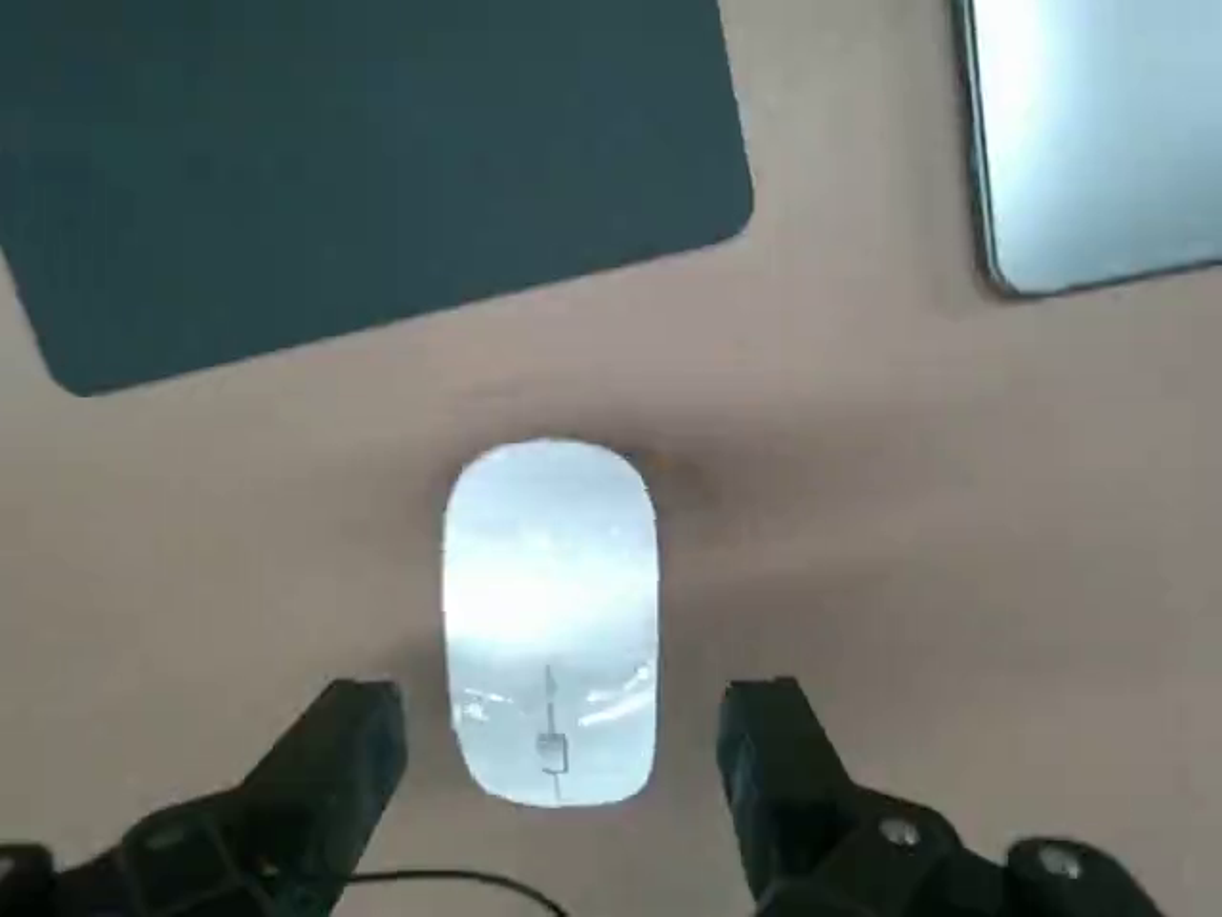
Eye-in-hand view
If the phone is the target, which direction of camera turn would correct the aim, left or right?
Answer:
right
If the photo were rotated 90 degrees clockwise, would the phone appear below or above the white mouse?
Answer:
below
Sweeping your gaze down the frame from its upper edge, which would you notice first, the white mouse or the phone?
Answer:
the phone
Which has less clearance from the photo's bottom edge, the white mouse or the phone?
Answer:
the white mouse
